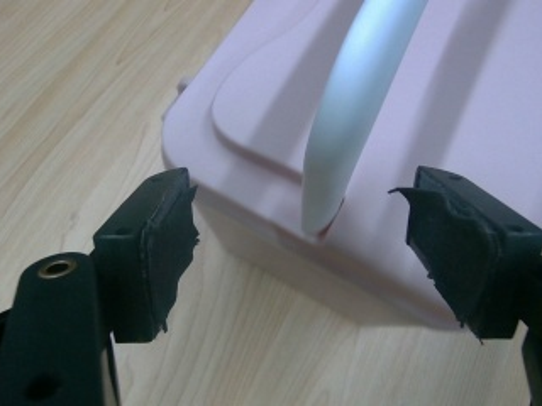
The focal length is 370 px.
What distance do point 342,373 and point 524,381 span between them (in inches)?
5.00

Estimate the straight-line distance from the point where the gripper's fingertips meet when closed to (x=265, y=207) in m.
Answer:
0.048

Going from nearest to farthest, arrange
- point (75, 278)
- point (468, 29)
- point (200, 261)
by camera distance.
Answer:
point (75, 278) → point (468, 29) → point (200, 261)

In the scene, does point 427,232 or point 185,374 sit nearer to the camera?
point 427,232

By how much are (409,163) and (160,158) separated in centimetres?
21.9

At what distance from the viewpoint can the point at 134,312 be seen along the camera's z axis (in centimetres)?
7.8

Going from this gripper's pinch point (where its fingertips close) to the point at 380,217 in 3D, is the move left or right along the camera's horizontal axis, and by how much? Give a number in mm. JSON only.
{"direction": "right", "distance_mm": 38}

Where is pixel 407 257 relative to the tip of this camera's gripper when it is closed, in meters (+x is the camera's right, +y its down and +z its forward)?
(0.047, 0.026, 0.037)

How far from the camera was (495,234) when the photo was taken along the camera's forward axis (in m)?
0.074

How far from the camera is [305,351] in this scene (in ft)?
0.858

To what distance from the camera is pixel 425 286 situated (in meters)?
0.141

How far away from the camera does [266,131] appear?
161 millimetres

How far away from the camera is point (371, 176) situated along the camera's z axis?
15.6 centimetres

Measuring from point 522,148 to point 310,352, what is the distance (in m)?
0.185

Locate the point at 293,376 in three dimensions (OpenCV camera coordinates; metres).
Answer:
(0.016, 0.122, 0.256)

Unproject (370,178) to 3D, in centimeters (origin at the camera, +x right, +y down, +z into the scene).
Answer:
(4.2, -1.0, 15.6)

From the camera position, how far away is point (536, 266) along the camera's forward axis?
0.240ft

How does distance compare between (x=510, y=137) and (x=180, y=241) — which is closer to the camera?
(x=180, y=241)

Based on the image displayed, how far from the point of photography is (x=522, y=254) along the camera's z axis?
0.072 meters

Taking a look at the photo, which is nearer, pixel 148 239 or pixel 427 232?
pixel 148 239

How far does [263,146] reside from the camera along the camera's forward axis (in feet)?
0.519

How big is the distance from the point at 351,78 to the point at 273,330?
21.6cm

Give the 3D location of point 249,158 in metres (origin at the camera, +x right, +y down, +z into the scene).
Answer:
(-0.009, -0.020, 0.161)

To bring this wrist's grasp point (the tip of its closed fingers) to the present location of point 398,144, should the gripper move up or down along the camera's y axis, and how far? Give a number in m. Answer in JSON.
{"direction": "up", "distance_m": 0.021}

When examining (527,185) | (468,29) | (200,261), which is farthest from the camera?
(200,261)

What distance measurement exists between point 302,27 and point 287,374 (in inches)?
8.68
